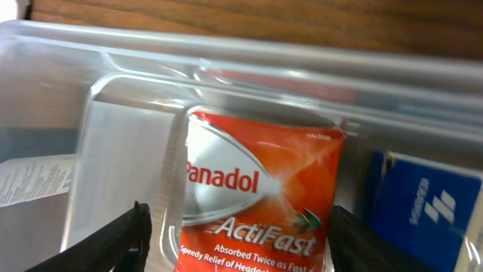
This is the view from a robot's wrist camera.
Q: What's the move from fingertips to the packet at pixel [262, 166], per gripper axis? Report lengths in cm. Reply in plain English.
A: In the end effector's own frame, reaching the packet at pixel [262, 166] takes a move of 0.9 centimetres to the right, 1.9 centimetres up and 1.2 centimetres forward.
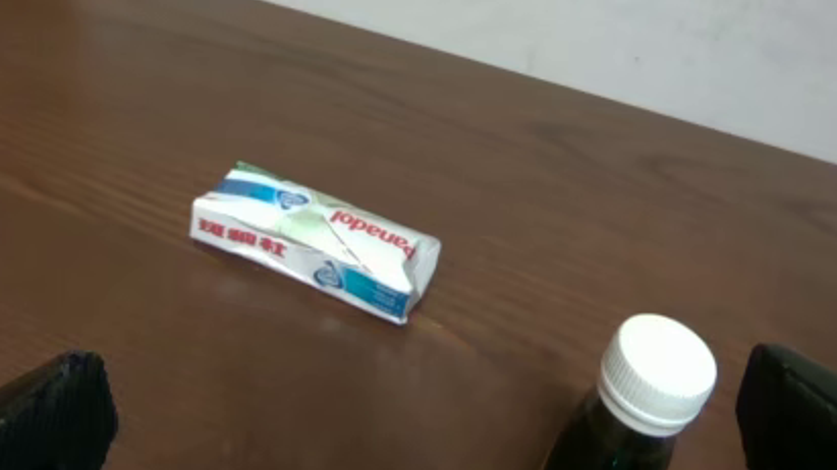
Q: What's the move from fingertips to the bottle, per gripper axis? Report lengths in cm. Reply in plain English.
A: In the end effector's own frame, reaching the bottle takes a move of 5.9 centimetres to the right, 9.1 centimetres down and 6.2 centimetres forward.
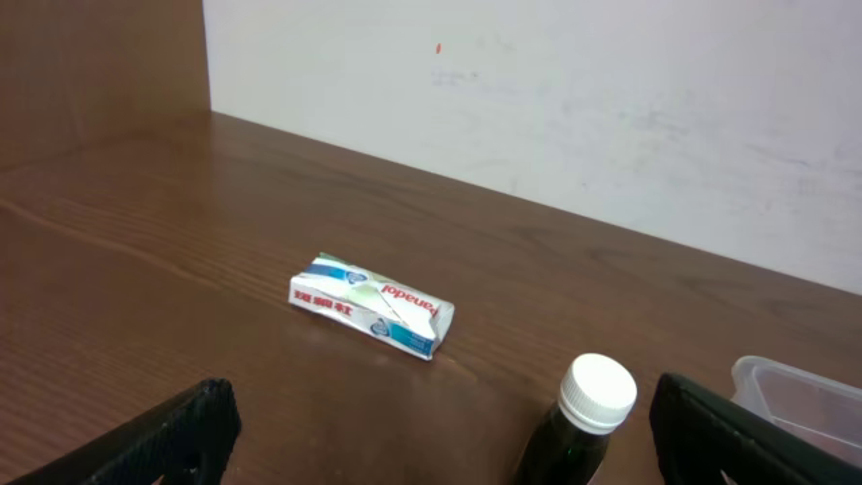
Q: What's the move from fingertips to the bottle, per gripper axis? Report lengths in cm. Reply in plain English.
A: In the end effector's own frame, reaching the bottle takes a move of 5.9 centimetres to the right, 9.1 centimetres down and 6.2 centimetres forward.
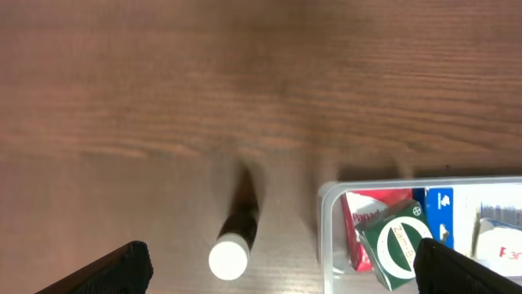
Q: What's the move from fingertips to the white cap, per gripper axis? Report lengths in cm. Reply in plain English.
A: In the end effector's own frame, reaching the white cap takes a move of 3.5 centimetres to the left, 8.7 centimetres down and 8.5 centimetres forward.
